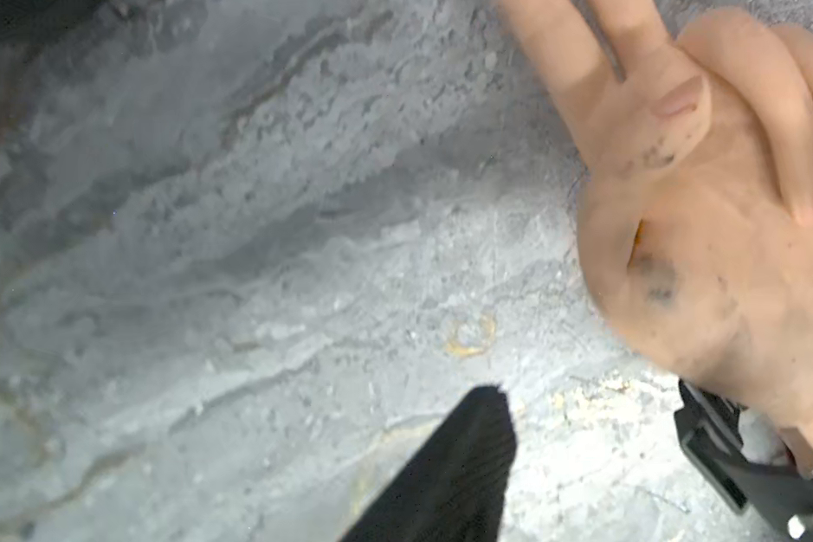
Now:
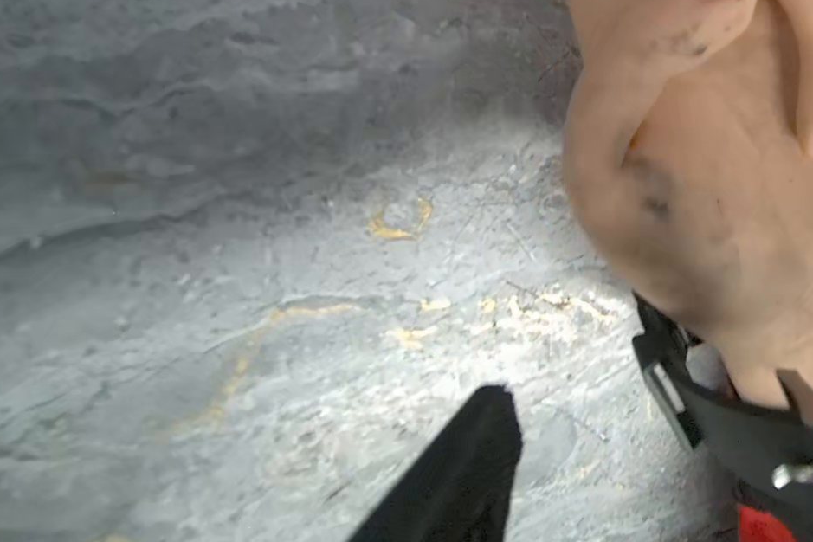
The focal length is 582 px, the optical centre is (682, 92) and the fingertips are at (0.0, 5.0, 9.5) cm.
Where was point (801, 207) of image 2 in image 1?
[803, 267]
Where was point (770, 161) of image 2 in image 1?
[766, 232]
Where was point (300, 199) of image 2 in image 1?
[388, 336]
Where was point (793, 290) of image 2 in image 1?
[808, 346]
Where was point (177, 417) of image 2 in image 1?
[318, 538]
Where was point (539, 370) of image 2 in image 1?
[613, 452]
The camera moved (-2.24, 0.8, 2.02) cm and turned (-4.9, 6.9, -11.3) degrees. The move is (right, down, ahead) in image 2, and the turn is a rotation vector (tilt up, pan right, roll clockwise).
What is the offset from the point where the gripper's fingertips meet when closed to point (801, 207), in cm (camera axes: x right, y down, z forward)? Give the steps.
Same point in image 1: (803, 267)
Lens distortion: small
Without the rotation = (803, 267) rotated by (4.9, -6.9, 11.3) degrees = (700, 225)
Disparity in x = 700 − 801 = -101 px
Pixels from centre = 700 − 682 = 18 px
Depth = (focal length × move right − pixels from centre × move ahead) ÷ disparity = (582 × (-2.24) − 18 × 2.02) ÷ (-101) = (-1303.68 − 36.36) ÷ (-101) = -1340.04 ÷ (-101) = 13.3 cm
Right of the camera = (x − centre x) × depth ÷ focal length = (801 − 682) × 13.3 ÷ 582 = 2.7 cm
Down from the camera = (y − centre y) × depth ÷ focal length = (207 − 92) × 13.3 ÷ 582 = 2.6 cm
From the fingertips = (right, down, depth) − fingertips = (2.7, 2.6, 13.3) − (0.0, 5.0, 9.5) = (2.7, -2.4, 3.8) cm
Between the fingers? no
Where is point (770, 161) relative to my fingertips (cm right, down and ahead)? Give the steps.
Same point in image 1: (766, 232)
Lens distortion: small
Without the rotation = (766, 232) rotated by (4.9, -6.9, 11.3) degrees = (671, 186)
Disparity in x = 671 − 770 = -99 px
Pixels from centre = 671 − 682 = -11 px
Depth = (focal length × move right − pixels from centre × move ahead) ÷ disparity = (582 × (-2.24) − (-11) × 2.02) ÷ (-99) = (-1303.68 − (-22.22)) ÷ (-99) = -1281.46 ÷ (-99) = 12.9 cm
Right of the camera = (x − centre x) × depth ÷ focal length = (770 − 682) × 12.9 ÷ 582 = 2.0 cm
Down from the camera = (y − centre y) × depth ÷ focal length = (161 − 92) × 12.9 ÷ 582 = 1.5 cm
From the fingertips = (right, down, depth) − fingertips = (2.0, 1.5, 12.9) − (0.0, 5.0, 9.5) = (2.0, -3.5, 3.4) cm
Between the fingers? no
